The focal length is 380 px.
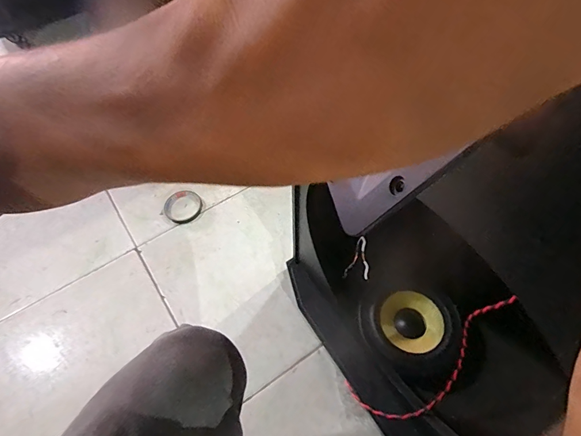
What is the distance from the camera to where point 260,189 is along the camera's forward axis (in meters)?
0.880

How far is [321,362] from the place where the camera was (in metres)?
0.701

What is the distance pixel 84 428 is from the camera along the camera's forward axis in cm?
33.4

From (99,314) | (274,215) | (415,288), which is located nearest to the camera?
(415,288)

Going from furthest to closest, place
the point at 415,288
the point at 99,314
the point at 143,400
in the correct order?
the point at 99,314 → the point at 415,288 → the point at 143,400

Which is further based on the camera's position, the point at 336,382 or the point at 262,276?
the point at 262,276

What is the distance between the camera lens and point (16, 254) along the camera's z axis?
0.784 metres

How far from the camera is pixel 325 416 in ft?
2.123

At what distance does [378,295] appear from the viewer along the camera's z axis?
2.204ft

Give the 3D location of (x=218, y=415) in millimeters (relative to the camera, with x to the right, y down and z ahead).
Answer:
(-62, 170, 325)

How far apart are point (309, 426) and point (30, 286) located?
24.07 inches

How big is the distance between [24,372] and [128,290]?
21.9cm

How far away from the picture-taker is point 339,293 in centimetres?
69.5

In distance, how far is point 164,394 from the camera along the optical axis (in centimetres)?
31.8

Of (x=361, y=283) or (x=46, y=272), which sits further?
(x=46, y=272)

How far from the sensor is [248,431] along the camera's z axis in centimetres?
63.3

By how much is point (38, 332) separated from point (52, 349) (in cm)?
5.2

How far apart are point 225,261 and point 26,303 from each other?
15.71 inches

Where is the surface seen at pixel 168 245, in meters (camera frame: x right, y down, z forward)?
(-0.266, 0.060, 0.825)

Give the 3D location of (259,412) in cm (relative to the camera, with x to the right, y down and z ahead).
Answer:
(-5.3, 33.7, 65.2)

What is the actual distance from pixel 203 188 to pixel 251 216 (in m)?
0.133

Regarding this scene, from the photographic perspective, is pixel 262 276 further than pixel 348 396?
Yes

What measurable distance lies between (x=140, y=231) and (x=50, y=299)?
0.216 metres
